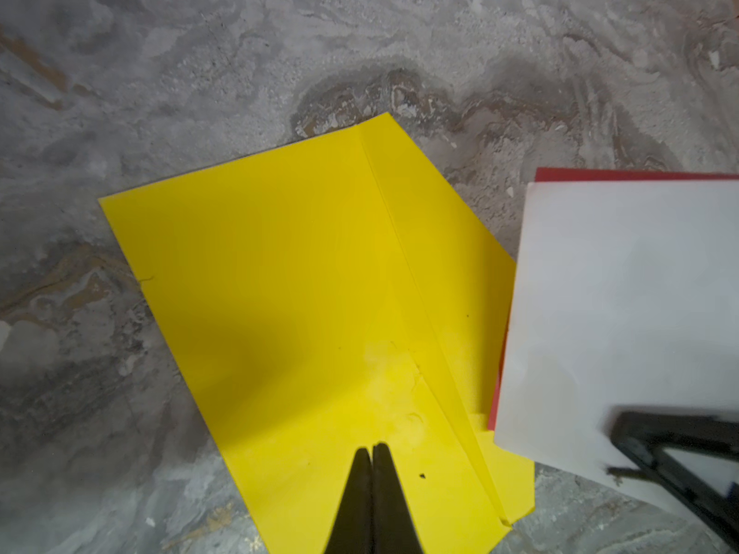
Query: Now determine: the spot at pixel (686, 398) or the spot at pixel (702, 32), which is farther from the camera?
Result: the spot at pixel (702, 32)
Query: What distance separates the spot at pixel (686, 398) from the spot at pixel (539, 371)? No need to be exact. Spell it out.
Result: five centimetres
Query: Find the depth of the spot at pixel (267, 357). No need to be exact. Spell it out.
Result: thirteen centimetres
Query: What distance separates the spot at pixel (539, 371) from the camera? No need to be exact. Spell it out.
Result: fourteen centimetres
Query: Range to the spot at pixel (464, 164)? No need to be exact. Spell it out.
Result: eighteen centimetres
Query: What's the 3D distance the spot at pixel (464, 164) to the spot at pixel (267, 357)? No need to be exact. Spell it out.
Result: fourteen centimetres
